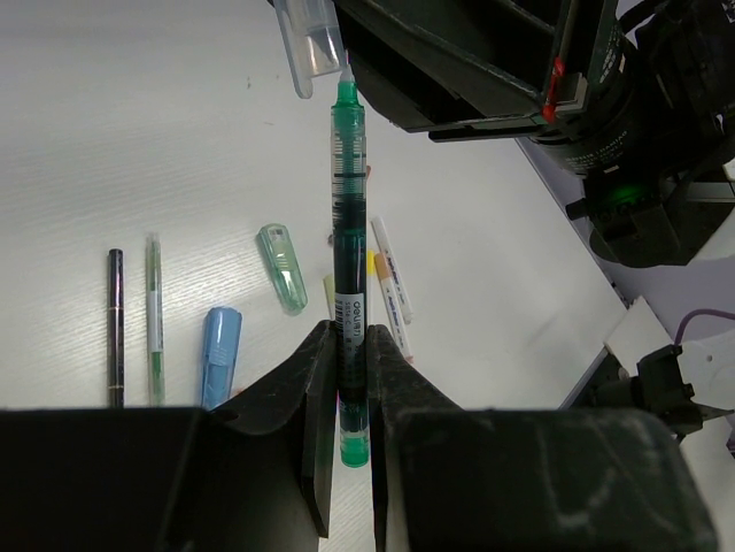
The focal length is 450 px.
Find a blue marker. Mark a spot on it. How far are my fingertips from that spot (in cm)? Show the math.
Where the fingertips would meet: at (353, 331), depth ≈ 14.9 cm
Blue marker: at (223, 322), depth ≈ 35.7 cm
Forward = object depth − fingertip depth = 35.7 − 14.9 = 20.8 cm
Right of the fingertips ≈ -11.1 cm
Down from the fingertips ≈ 1.6 cm
Total distance = √(forward² + right² + down²) = √(20.8² + (-11.1)² + 1.6²) = 23.6 cm
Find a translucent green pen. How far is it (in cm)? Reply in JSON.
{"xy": [154, 299], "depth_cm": 34.3}
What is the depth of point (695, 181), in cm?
23.0
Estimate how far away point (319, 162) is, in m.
0.502
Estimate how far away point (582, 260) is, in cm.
73.7
